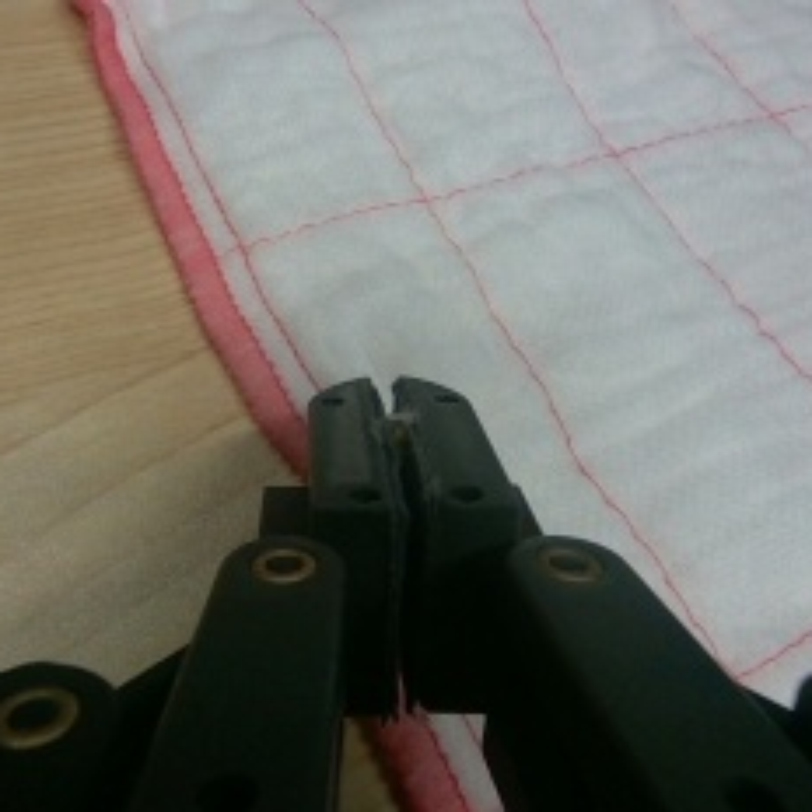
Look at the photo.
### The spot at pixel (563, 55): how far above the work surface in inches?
0.0 inches

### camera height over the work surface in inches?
4.1 inches

